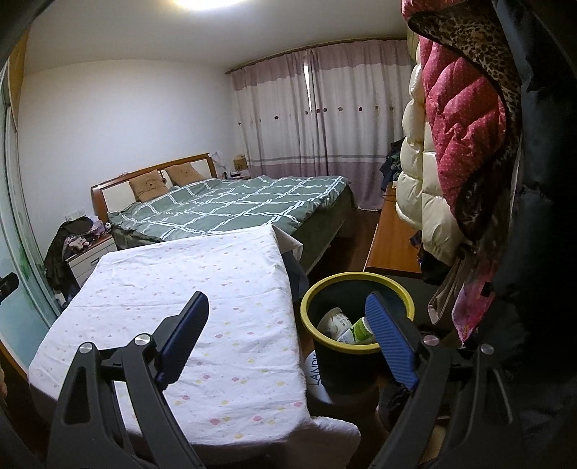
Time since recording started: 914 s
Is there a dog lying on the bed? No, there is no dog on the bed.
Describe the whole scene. A bedroom holds a bed with a patterned green cover, and a broad white-covered surface stands in front of it. Long curtains hang at the back, and puffy jackets or similar padded items hang on the right. Black gripper fingers reach in from the bottom edge, near a round bin with a yellow rim.
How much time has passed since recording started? 914 s
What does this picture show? It shows a bedroom seen from behind a black gripper, with a bed, curtains, hanging padded items and a round bin.
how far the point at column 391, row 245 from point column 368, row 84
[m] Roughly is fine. ~2.6 meters
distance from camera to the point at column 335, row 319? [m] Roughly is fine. 0.5 meters.
